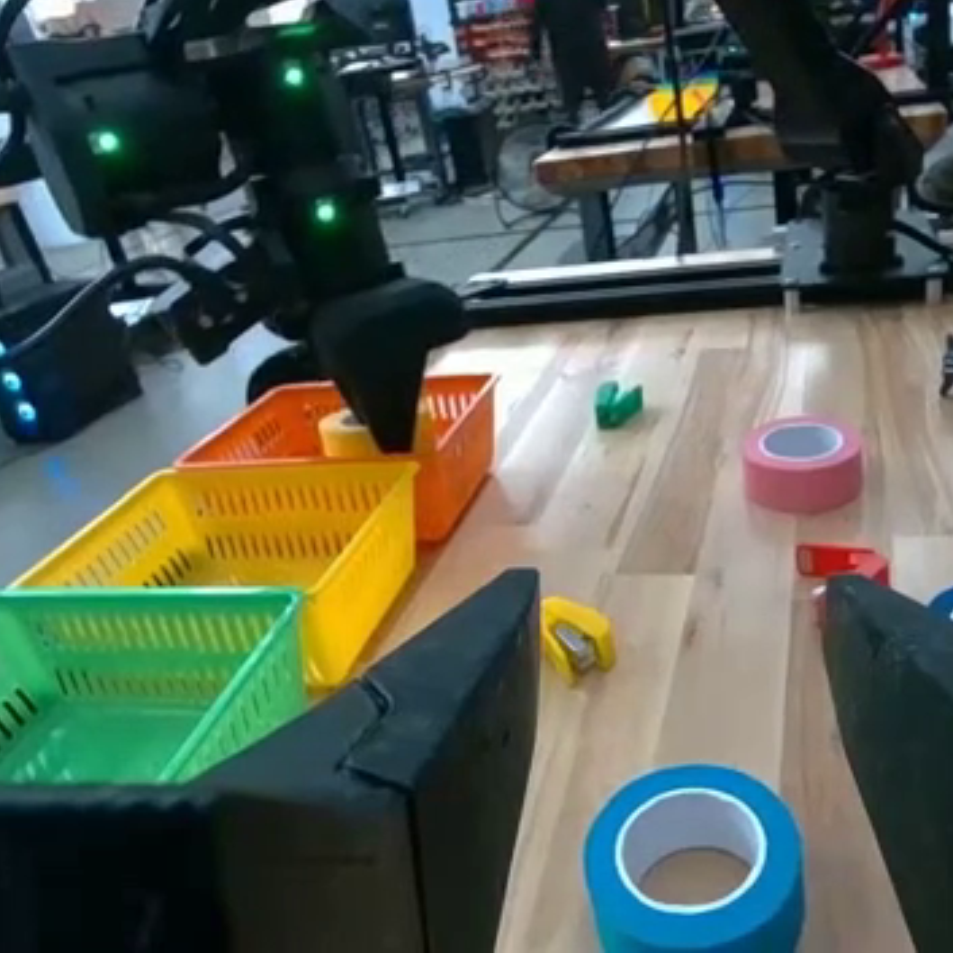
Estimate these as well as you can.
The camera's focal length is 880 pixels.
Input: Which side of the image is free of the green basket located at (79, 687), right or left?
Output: right
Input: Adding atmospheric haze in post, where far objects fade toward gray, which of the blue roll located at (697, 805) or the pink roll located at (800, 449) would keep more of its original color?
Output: the blue roll
